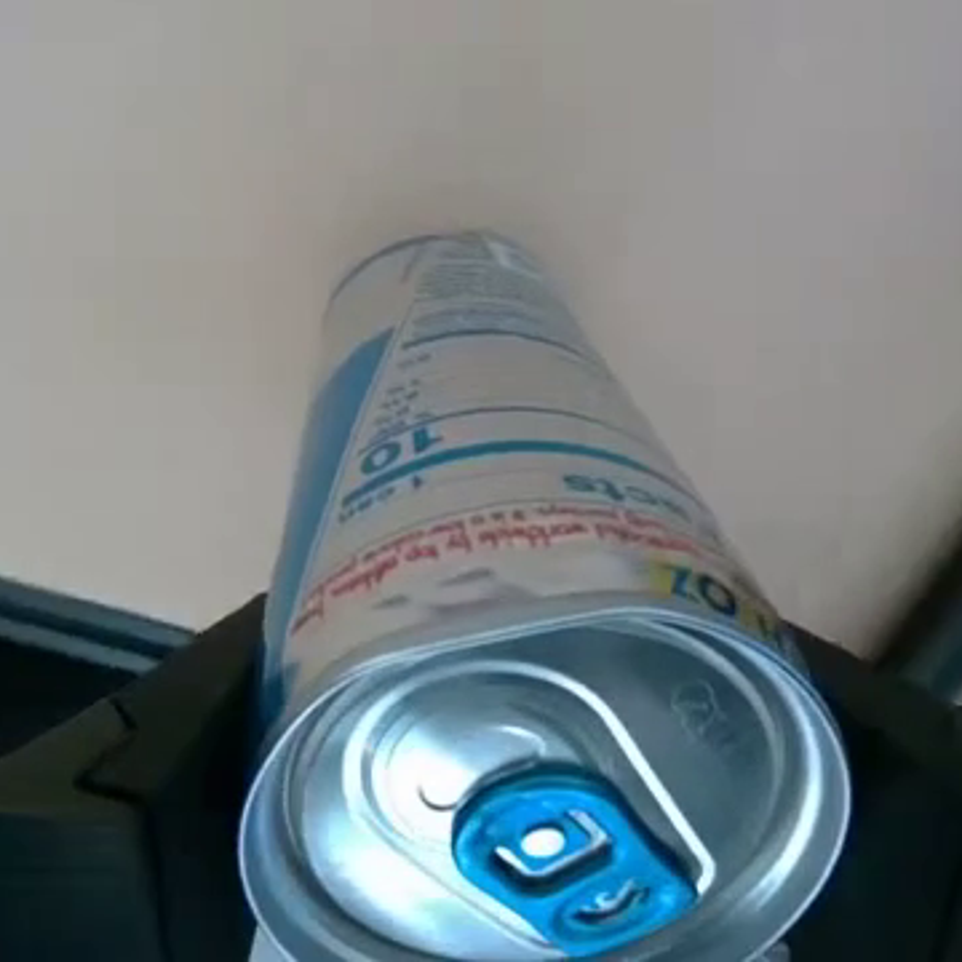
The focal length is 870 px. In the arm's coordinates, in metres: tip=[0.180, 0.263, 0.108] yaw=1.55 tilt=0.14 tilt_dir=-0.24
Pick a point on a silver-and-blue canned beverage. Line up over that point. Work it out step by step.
Silver-and-blue canned beverage: at (554, 778)
Going straight down, the gripper lands at: (510, 632)
Gap right in the image ≈ 0.002 m
Gap up in the image ≈ 0.015 m (as if seen from straight overhead; perspective puts the point's pixel below the landing spot)
Image right, in the arm's axes = (cos(yaw), sin(yaw)) = (cos(1.55), sin(1.55)) = (0.021, 1.000)
Image up, in the arm's axes = (-sin(yaw), cos(yaw)) = (-1.000, 0.021)
Move = gap right × image right + gap up × image up = 0.002 × (0.021, 1.000) + 0.015 × (-1.000, 0.021) = (-0.015, 0.002) m
New position = tip + move = (0.180, 0.263) + (-0.015, 0.002) = (0.165, 0.265) m
Length of the move = √((-0.015)² + 0.002²) = 0.015 m
Lined up before the move (within 0.02 m)? 0.015 < 0.02, so yes
